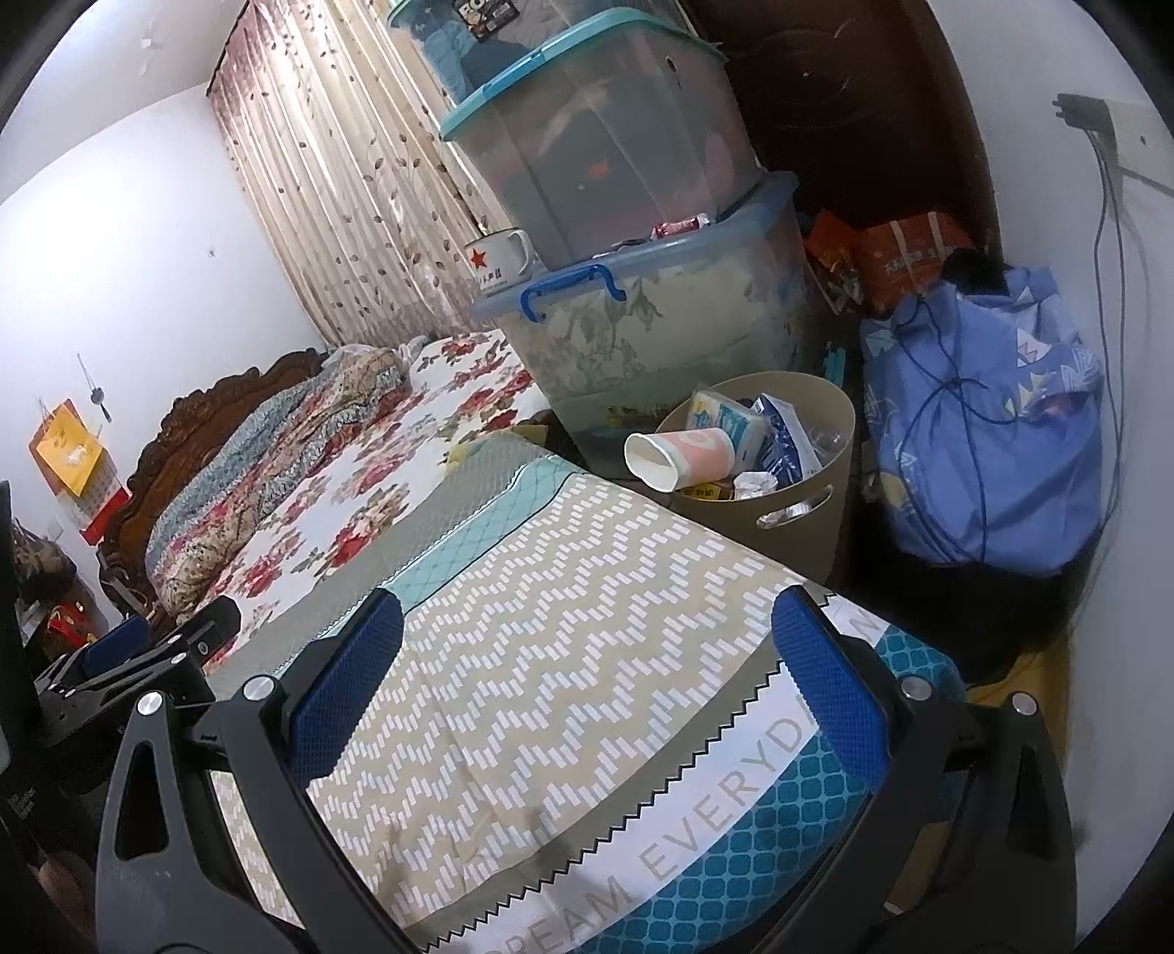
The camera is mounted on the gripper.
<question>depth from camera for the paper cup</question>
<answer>385 mm.</answer>
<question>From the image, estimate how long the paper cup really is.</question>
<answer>108 mm.</answer>
